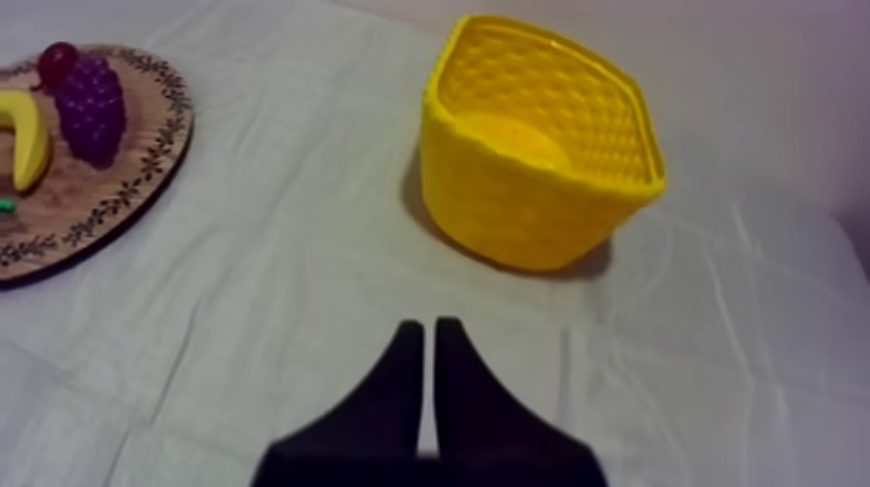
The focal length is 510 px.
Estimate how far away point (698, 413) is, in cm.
34.2
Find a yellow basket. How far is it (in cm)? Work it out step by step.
Position in the image: (536, 189)
Opposite edges: (423, 96), (641, 205)
Apparent size = √((641 - 423)² + (205 - 96)²) = 244 px
Real size ≈ 15.8 cm
Distance from the camera = focal length · real size / apparent size = 510 · 15.8 / 244 = 33.0 cm
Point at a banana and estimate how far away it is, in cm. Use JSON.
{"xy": [22, 119], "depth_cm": 28.9}
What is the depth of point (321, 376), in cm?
28.5
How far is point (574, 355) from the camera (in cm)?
34.6
